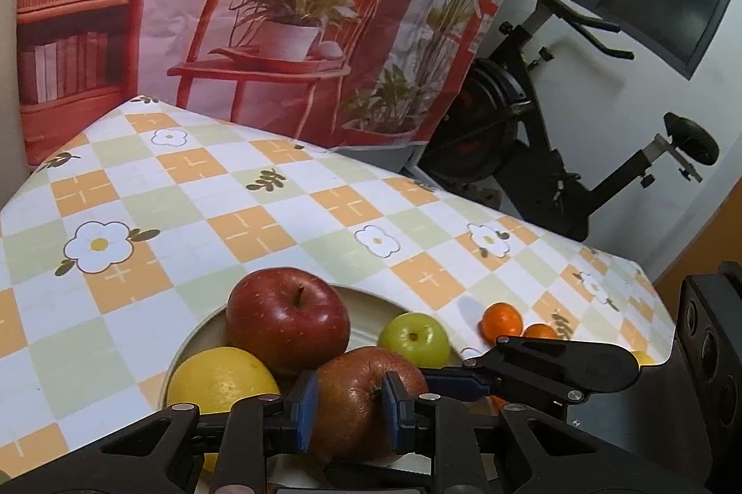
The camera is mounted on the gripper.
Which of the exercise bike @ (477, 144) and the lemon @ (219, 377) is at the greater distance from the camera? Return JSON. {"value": "exercise bike"}
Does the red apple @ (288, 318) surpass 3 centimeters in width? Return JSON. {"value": true}
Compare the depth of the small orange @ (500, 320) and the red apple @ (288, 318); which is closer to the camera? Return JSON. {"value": "red apple"}
